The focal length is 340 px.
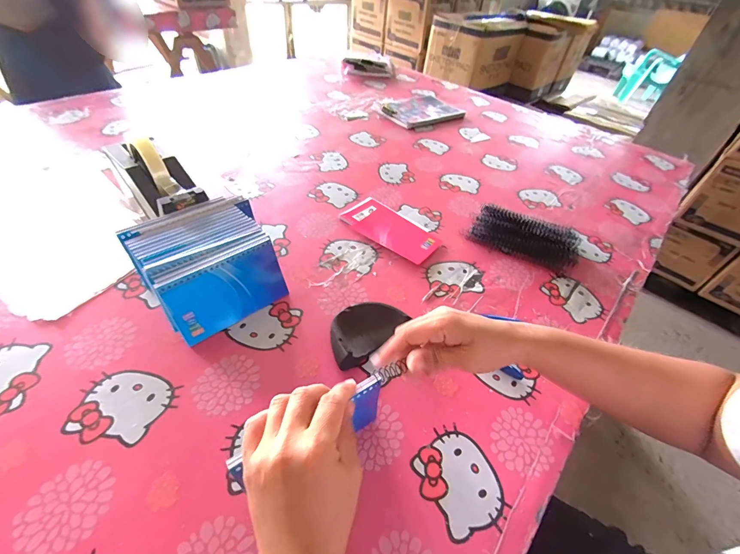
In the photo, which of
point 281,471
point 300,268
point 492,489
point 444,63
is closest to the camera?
point 281,471

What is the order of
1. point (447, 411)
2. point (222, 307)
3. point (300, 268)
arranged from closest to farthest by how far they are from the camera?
point (447, 411) → point (222, 307) → point (300, 268)

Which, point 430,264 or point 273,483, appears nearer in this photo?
point 273,483

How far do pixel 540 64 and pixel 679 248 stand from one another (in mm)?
1363

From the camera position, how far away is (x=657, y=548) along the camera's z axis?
1051 millimetres

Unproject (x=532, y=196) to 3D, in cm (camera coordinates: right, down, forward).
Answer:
(32.6, -16.3, 68.1)

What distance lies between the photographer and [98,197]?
0.548 metres

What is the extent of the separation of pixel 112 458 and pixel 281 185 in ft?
1.543

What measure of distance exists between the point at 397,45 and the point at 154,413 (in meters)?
2.436

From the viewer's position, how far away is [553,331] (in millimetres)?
316

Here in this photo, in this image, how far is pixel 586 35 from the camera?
82.99 inches

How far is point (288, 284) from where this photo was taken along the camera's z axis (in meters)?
0.462

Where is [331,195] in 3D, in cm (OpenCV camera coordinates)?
(-7.1, -15.0, 61.9)

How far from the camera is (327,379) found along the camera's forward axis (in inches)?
14.38

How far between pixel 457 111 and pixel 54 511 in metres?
1.030

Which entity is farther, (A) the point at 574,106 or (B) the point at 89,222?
(A) the point at 574,106

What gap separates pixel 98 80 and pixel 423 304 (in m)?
1.635

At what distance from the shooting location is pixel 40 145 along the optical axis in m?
0.664

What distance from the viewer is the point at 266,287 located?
426mm

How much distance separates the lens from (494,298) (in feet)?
1.572

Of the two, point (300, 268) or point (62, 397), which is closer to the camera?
point (62, 397)

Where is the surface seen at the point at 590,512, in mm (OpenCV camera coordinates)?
(744, 795, 1139)

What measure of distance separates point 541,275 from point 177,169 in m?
0.563
